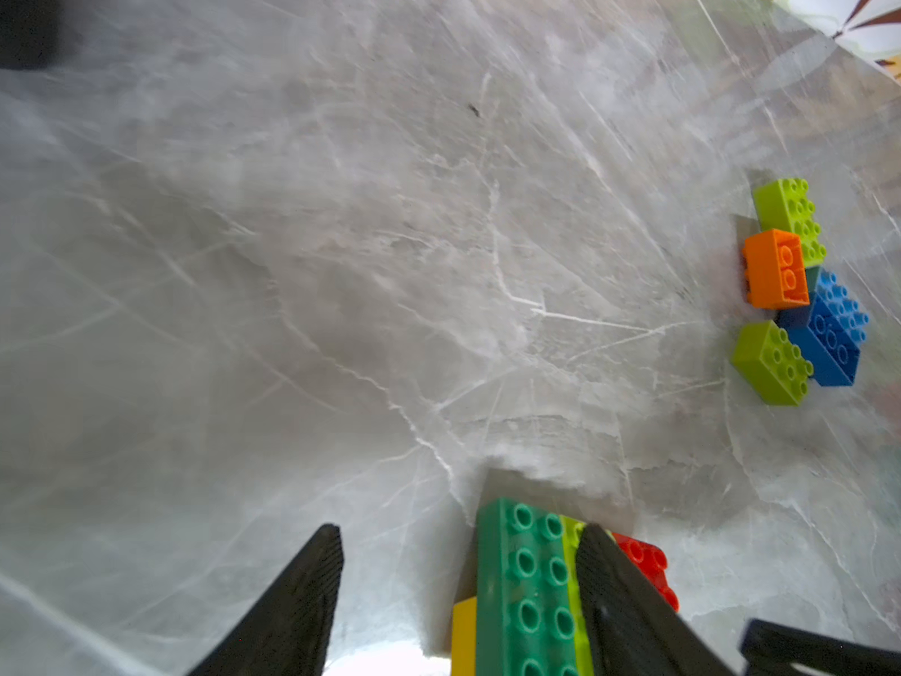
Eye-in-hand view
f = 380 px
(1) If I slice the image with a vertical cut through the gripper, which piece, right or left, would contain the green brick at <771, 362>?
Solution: Right.
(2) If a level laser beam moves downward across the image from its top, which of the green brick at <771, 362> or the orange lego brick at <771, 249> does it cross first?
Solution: The orange lego brick.
